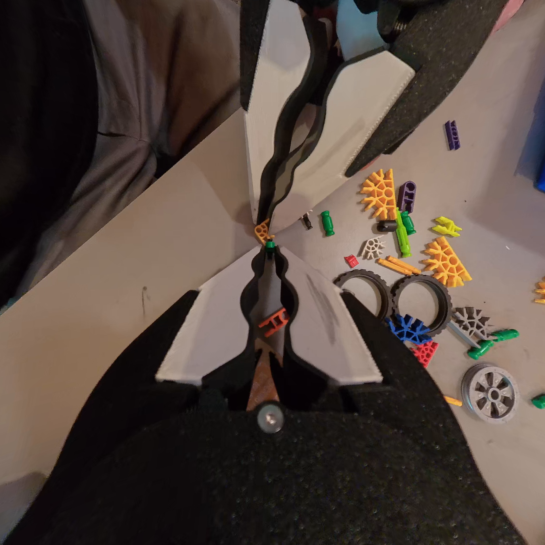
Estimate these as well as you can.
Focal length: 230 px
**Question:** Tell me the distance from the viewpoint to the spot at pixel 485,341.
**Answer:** 164mm

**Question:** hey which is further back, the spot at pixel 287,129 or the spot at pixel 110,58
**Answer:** the spot at pixel 110,58

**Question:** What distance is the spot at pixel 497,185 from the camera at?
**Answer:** 182mm

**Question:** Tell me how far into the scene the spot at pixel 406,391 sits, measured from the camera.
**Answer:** 61mm

